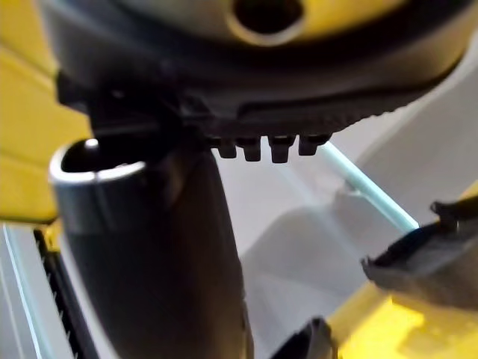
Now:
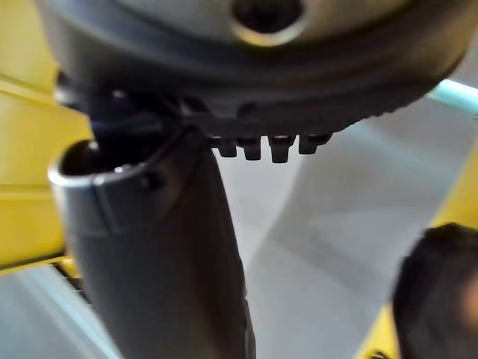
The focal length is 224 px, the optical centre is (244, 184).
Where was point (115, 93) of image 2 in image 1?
on the gripper
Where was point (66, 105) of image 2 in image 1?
on the gripper
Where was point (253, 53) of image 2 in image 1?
on the gripper
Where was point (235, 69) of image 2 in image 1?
on the gripper
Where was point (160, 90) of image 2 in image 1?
on the gripper
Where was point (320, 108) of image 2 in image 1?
on the gripper
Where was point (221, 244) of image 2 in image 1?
on the gripper
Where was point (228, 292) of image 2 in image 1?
on the gripper
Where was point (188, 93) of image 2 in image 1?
on the gripper
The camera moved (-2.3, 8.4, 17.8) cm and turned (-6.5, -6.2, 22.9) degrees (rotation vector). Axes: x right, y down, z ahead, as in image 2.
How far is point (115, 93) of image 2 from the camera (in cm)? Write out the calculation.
Match in image 1: it moves with the camera, so can't triangulate
Depth: about 5.5 cm
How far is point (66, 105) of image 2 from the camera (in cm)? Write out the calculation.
Match in image 1: it moves with the camera, so can't triangulate
Depth: about 6.2 cm
